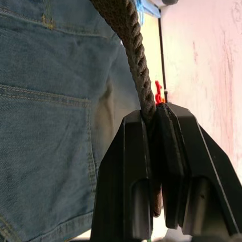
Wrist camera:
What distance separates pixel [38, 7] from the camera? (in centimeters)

Approx. 23.3 cm.

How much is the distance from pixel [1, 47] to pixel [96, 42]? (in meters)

Approx. 0.138 m.

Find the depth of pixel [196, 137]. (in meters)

Approx. 0.066 m.

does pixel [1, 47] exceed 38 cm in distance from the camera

No.

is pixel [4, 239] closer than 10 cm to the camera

No.

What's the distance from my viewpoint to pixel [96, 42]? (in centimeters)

Approx. 30.9 cm.

